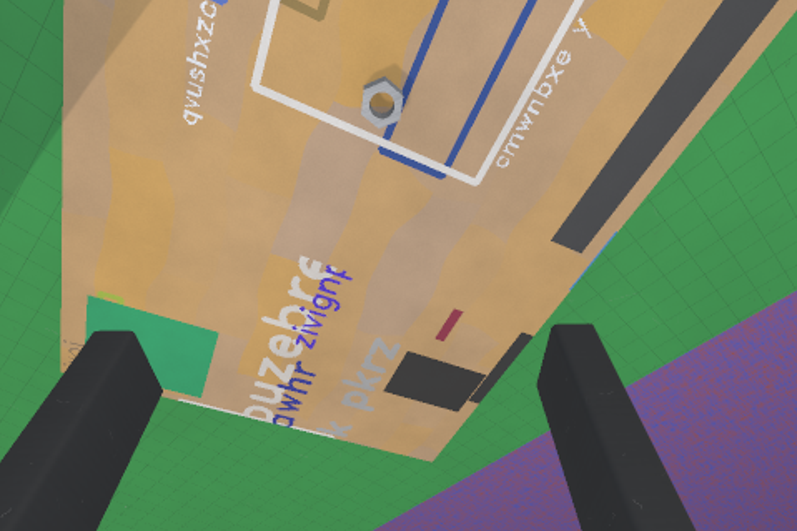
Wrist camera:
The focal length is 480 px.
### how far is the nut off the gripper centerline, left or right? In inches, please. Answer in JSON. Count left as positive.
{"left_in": -0.3}

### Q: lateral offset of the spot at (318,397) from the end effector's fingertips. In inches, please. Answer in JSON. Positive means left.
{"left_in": 1.6}

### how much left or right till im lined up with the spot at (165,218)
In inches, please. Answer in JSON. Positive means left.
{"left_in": 3.9}

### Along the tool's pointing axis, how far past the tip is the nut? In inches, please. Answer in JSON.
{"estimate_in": 5.4}

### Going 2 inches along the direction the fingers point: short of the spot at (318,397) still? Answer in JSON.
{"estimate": true}

